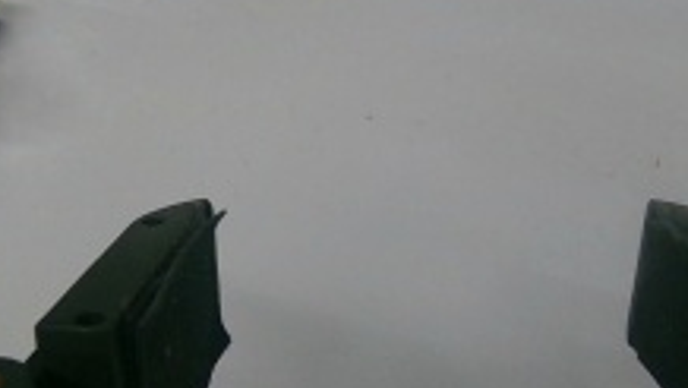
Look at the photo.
[request] In this picture, how far from the camera is the spot at (x=582, y=373)? (in inches)
[reply] 5.1 inches
[request] The spot at (x=645, y=111) to the spot at (x=93, y=383), how far? (in inches)
[reply] 6.0 inches
[request] Given the spot at (x=93, y=383) and the spot at (x=645, y=111), return the one farther from the camera.
[reply] The spot at (x=645, y=111)
